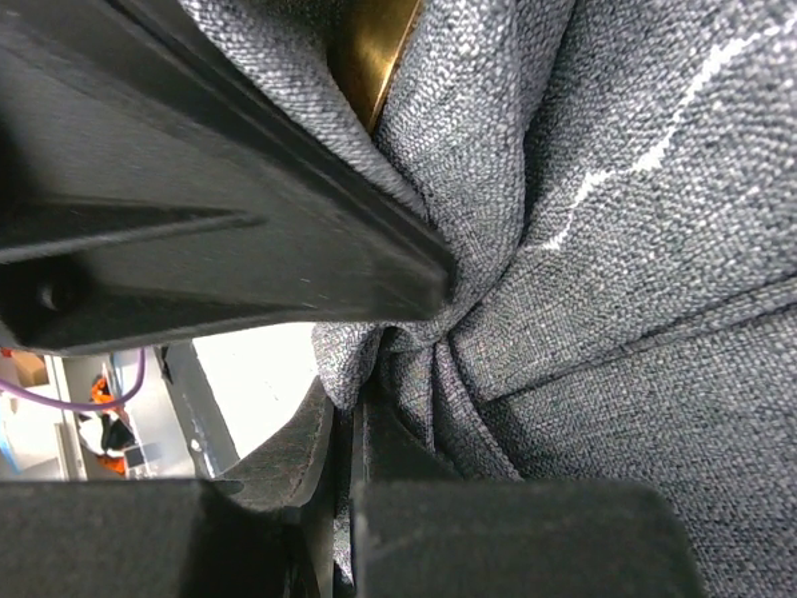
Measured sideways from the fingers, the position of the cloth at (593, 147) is 39 mm to the right.
